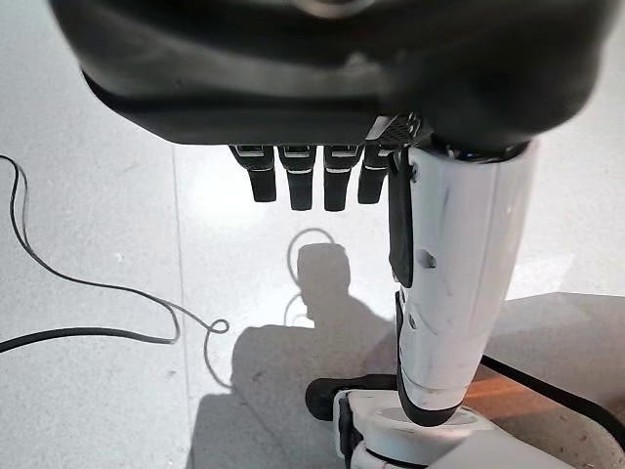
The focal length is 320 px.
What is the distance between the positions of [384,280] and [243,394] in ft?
0.94

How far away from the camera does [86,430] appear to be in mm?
483

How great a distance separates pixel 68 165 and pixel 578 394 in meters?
0.97

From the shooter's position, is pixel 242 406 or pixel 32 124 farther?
pixel 32 124

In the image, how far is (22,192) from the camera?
1.922ft

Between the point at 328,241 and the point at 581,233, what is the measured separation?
0.45 meters

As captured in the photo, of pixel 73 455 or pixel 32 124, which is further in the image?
pixel 32 124

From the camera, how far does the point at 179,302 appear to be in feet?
1.75

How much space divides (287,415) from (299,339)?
11.1 cm

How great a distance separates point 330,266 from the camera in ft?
1.80

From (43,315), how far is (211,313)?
0.28 meters

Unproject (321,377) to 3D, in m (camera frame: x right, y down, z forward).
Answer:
(0.001, 0.232, 0.500)

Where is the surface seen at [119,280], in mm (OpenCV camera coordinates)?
(-343, 87, 542)

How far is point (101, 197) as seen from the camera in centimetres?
58.3

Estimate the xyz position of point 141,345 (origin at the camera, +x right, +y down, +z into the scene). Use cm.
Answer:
(-29.1, 18.7, 51.5)

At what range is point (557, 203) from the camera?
58.5 cm

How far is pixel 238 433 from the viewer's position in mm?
479

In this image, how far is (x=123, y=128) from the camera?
621 millimetres

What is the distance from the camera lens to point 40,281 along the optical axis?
54.3 centimetres

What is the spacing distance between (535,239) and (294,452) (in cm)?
53.7

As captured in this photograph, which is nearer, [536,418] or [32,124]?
[536,418]
